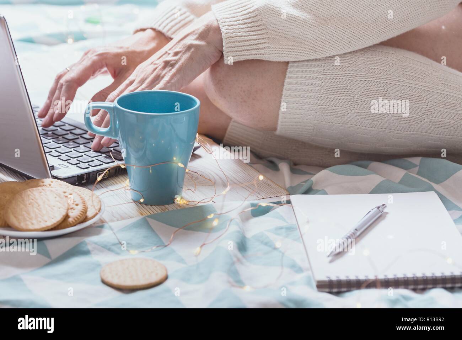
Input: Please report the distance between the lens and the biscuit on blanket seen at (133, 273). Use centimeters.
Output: 67.3 cm
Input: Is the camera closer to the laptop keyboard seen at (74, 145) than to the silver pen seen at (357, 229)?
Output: no
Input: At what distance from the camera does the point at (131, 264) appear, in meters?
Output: 0.685 m
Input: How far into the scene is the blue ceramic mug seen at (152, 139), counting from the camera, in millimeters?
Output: 745 mm
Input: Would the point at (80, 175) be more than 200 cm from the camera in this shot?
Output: no
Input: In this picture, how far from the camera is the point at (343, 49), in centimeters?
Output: 88.1 cm
